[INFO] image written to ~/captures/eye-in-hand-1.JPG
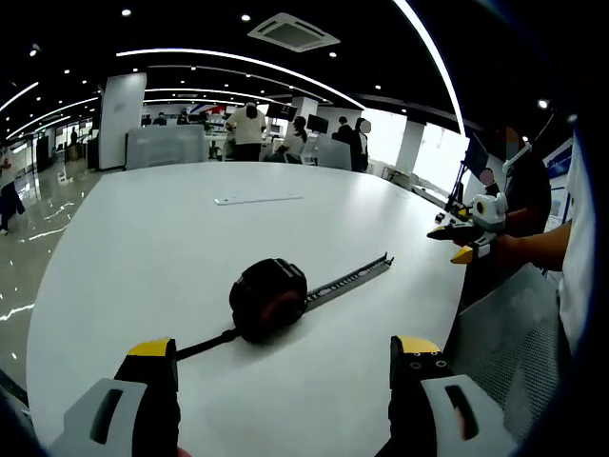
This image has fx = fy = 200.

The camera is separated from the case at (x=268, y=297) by 184 millimetres.
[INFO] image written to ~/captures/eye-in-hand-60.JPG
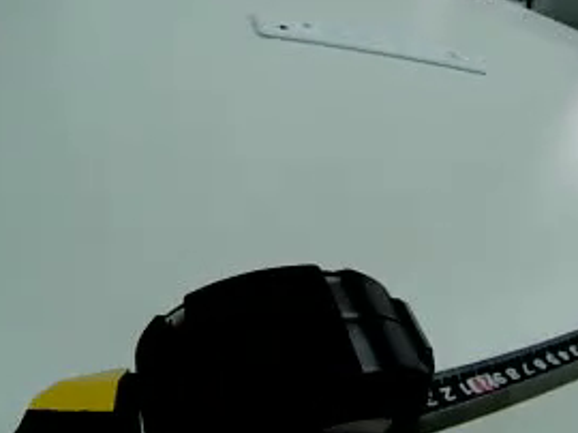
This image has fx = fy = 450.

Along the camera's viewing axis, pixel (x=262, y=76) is 360 millimetres out.
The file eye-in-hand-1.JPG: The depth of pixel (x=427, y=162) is 4622 millimetres.
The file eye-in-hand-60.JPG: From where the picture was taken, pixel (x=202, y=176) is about 258 millimetres away.
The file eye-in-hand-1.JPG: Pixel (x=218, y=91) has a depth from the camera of 5200 millimetres.
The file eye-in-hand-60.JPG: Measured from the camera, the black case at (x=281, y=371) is 101 millimetres away.
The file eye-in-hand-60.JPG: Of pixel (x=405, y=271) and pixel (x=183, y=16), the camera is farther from pixel (x=183, y=16).
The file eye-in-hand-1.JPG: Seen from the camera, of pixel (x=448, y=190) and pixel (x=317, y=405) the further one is pixel (x=448, y=190).
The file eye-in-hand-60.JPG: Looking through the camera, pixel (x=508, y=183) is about 333 millimetres away.
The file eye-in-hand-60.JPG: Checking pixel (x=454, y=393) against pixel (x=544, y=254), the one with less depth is pixel (x=454, y=393).
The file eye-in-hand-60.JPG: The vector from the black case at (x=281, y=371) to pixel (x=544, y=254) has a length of 250 millimetres.
